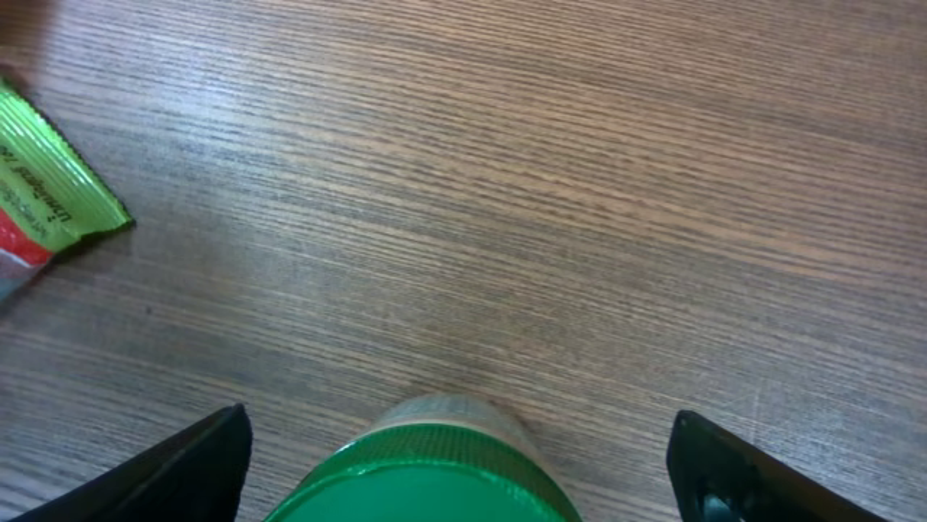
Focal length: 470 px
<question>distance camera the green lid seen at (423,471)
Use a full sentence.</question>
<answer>Seen from the camera, the green lid seen at (423,471) lies at a depth of 71 millimeters.</answer>
